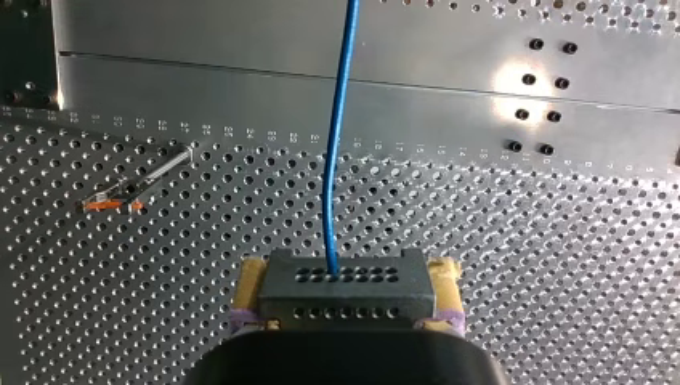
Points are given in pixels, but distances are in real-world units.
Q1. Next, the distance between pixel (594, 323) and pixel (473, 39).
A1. 12.6 inches

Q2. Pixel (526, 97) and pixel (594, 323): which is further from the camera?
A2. pixel (594, 323)

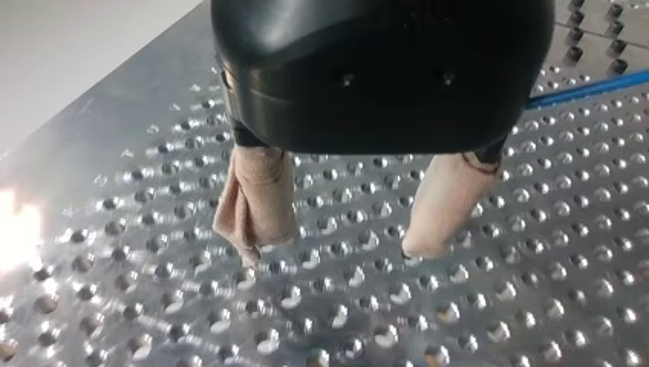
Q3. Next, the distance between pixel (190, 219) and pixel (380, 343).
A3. 3.8 inches

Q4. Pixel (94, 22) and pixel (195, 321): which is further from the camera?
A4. pixel (94, 22)

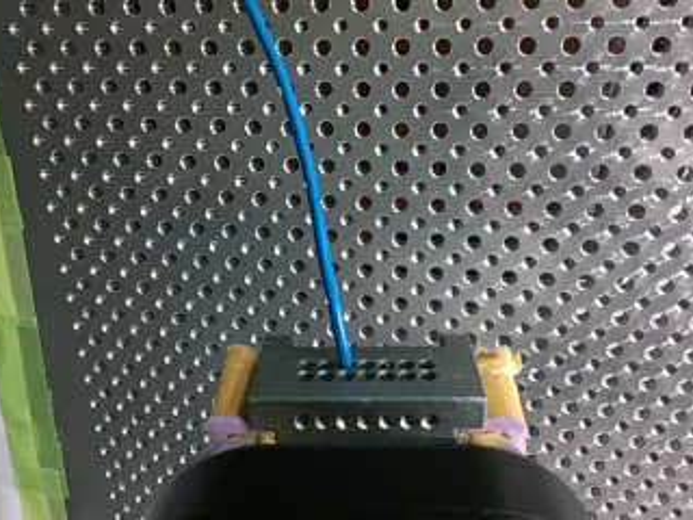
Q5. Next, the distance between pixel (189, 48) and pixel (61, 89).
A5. 3.2 inches

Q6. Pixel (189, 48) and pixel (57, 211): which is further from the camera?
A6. pixel (57, 211)

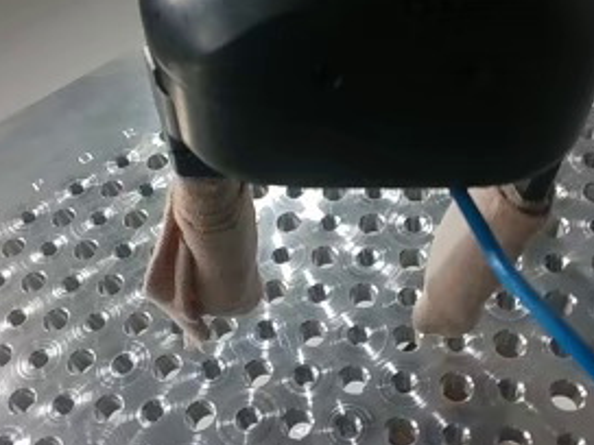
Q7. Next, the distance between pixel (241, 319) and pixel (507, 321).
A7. 3.1 inches

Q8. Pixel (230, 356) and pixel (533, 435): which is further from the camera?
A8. pixel (230, 356)

